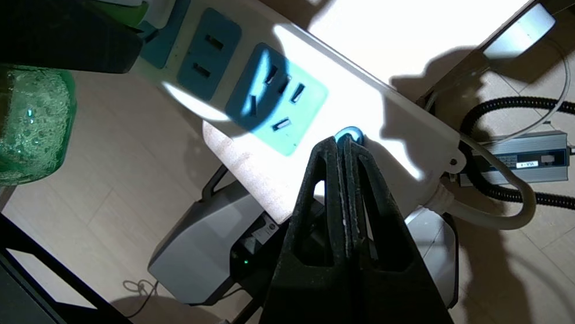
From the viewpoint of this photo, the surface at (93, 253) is 123.9cm away.
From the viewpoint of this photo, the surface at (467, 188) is 83.4cm away.
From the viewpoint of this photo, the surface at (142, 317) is 123.9cm away.
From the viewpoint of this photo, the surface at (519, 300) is 86.5cm away.
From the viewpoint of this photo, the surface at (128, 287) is 121.3cm away.
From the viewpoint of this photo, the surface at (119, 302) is 124.8cm away.
